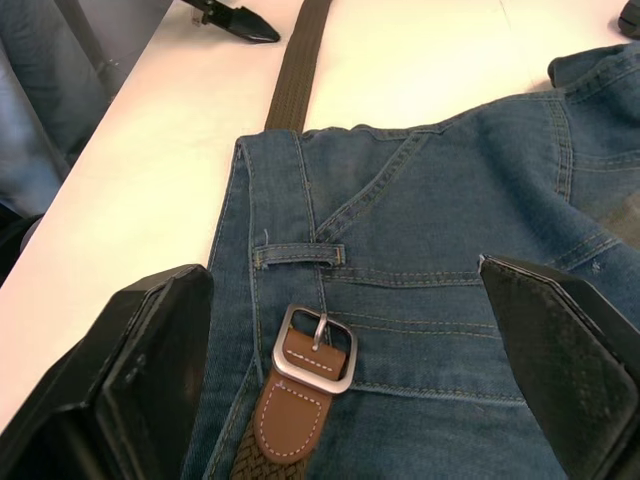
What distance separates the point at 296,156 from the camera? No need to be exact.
around 28cm
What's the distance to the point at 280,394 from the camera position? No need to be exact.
around 17cm
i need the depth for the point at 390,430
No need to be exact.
around 18cm
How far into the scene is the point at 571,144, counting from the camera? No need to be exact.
around 27cm
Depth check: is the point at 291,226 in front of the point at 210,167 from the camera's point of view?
yes
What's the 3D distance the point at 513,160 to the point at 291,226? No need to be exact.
around 16cm
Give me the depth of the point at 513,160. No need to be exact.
around 27cm
